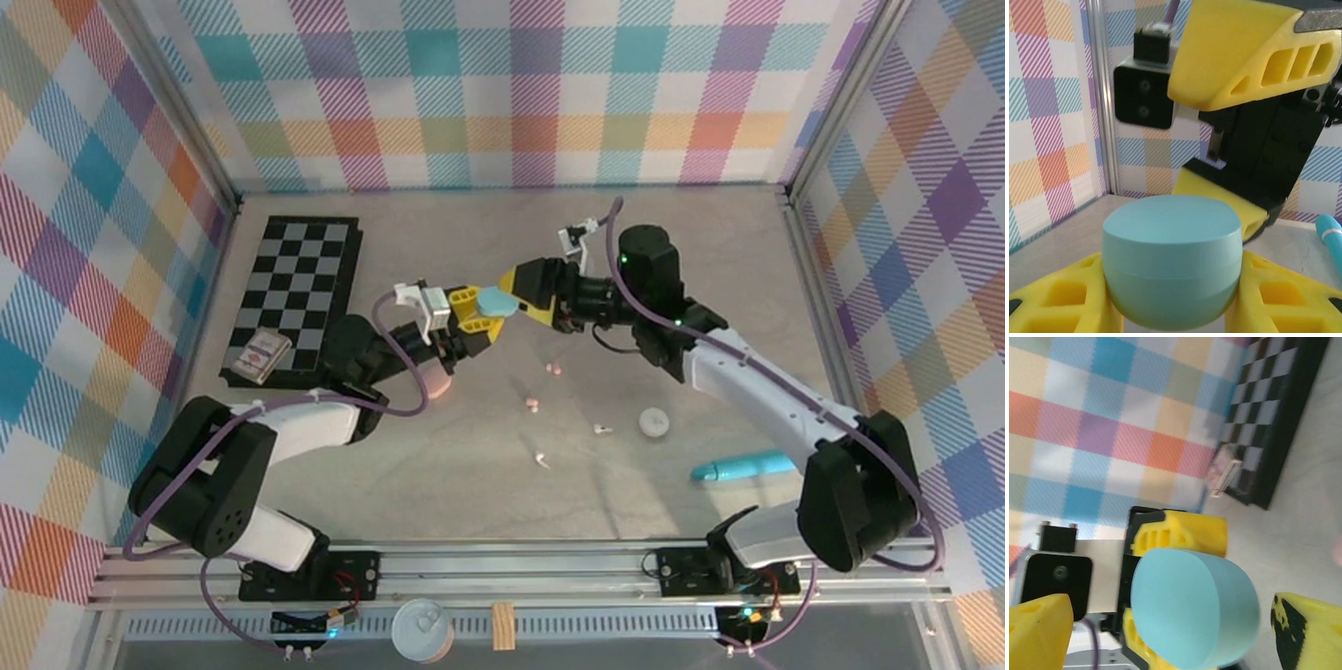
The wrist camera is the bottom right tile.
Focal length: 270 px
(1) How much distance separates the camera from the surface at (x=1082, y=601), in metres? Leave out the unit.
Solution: 0.168
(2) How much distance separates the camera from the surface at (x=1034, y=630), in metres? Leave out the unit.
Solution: 0.068
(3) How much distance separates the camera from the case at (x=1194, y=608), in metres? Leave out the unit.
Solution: 0.094
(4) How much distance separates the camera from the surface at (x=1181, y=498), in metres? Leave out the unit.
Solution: 0.748
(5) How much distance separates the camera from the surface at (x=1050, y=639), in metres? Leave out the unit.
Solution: 0.077
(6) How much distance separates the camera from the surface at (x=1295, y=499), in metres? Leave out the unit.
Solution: 0.422
